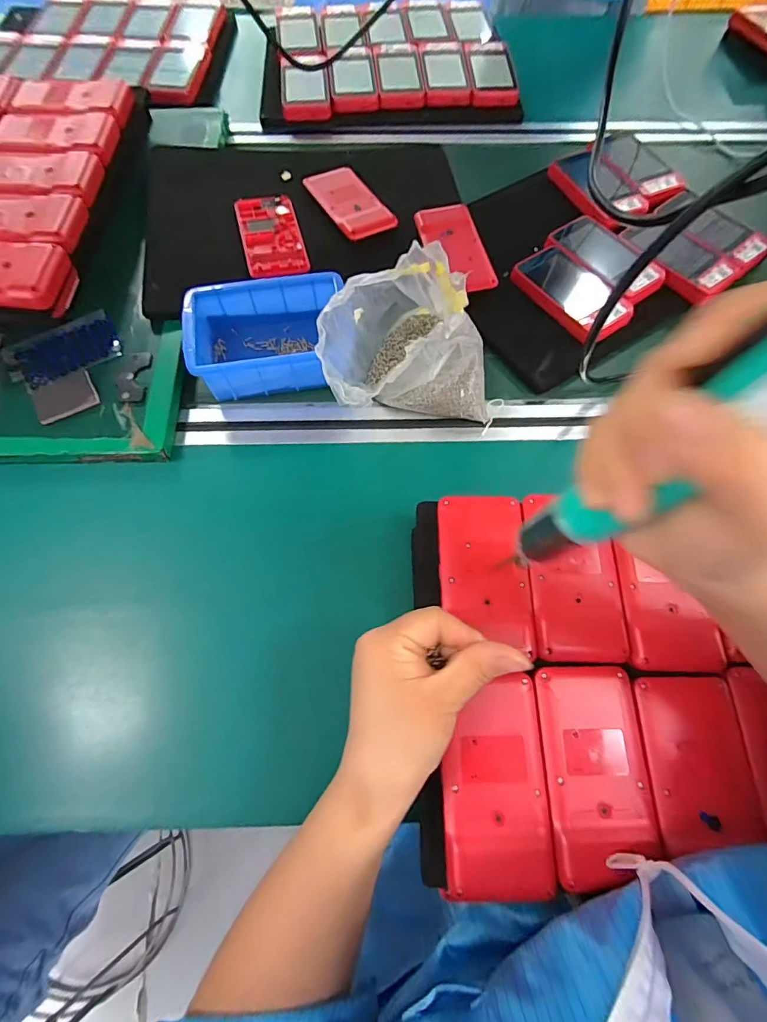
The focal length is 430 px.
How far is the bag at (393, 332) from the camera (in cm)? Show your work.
Edges: (415, 241), (415, 413)
Real size: about 14.5 cm
Apparent size = 413 - 241 = 172 px
Depth = focal length * real size / apparent size = 430 * 14.5 / 172 = 36.2 cm
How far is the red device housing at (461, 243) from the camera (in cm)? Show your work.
Edges: (437, 207), (473, 293)
Real size: about 9.9 cm
Apparent size = sqrt((473 - 437)^2 + (293 - 207)^2) = 93 px
Depth = focal length * real size / apparent size = 430 * 9.9 / 93 = 45.8 cm
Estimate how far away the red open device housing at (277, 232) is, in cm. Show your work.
Edges: (262, 197), (281, 276)
Real size: about 8.7 cm
Apparent size = sqrt((281 - 262)^2 + (276 - 197)^2) = 81 px
Depth = focal length * real size / apparent size = 430 * 8.7 / 81 = 46.2 cm
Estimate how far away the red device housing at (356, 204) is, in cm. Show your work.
Edges: (302, 181), (397, 226)
Real size: about 11.8 cm
Apparent size = sqrt((397 - 302)^2 + (226 - 181)^2) = 105 px
Depth = focal length * real size / apparent size = 430 * 11.8 / 105 = 48.3 cm
